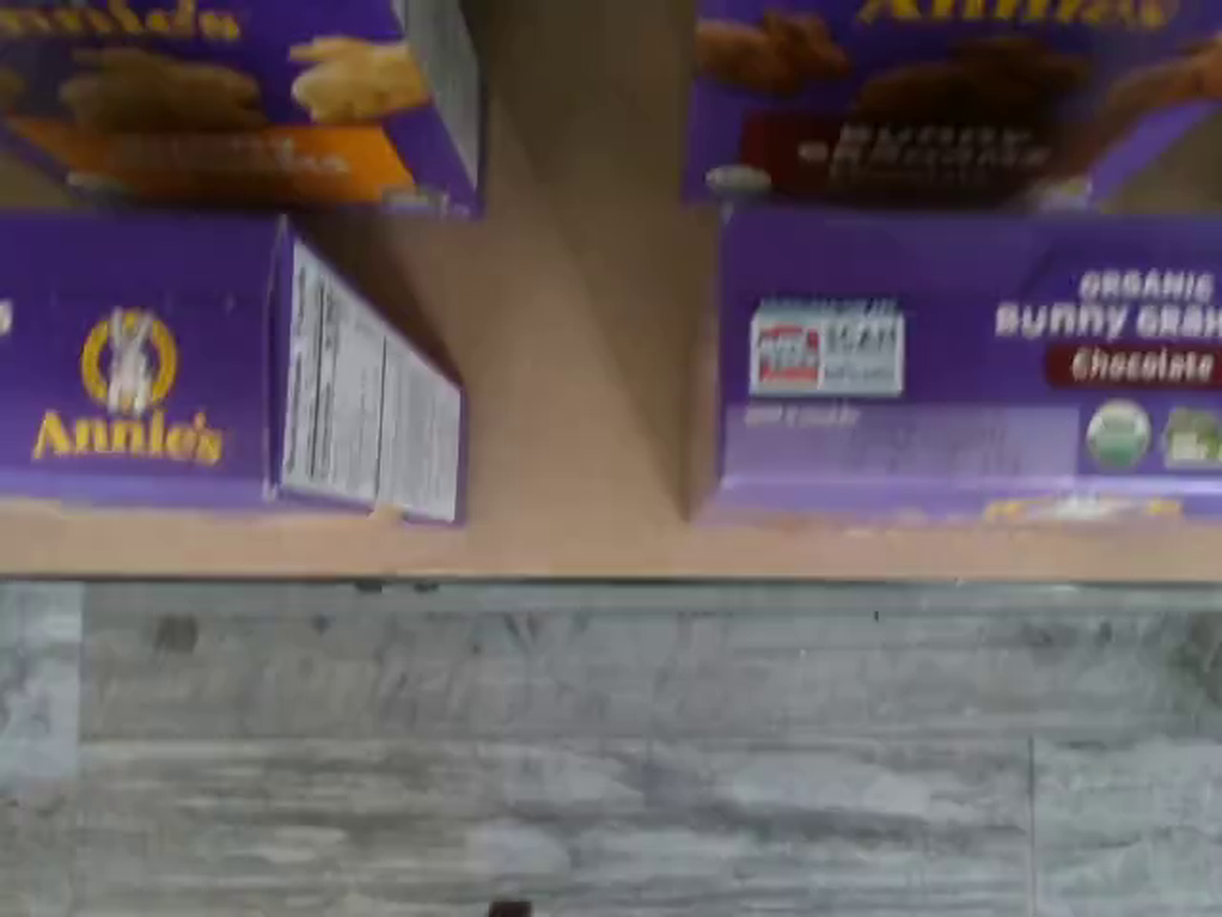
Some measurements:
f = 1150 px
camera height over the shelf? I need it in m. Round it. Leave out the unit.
0.39
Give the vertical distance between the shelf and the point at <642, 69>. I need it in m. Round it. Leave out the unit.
0.00
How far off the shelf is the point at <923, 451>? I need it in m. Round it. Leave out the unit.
0.20
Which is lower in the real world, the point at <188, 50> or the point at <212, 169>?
point at <212, 169>
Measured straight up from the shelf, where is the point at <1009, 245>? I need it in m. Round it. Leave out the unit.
0.20
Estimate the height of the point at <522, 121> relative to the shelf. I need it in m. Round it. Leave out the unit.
0.00
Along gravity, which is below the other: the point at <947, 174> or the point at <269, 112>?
point at <947, 174>
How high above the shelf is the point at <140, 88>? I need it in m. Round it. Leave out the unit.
0.10
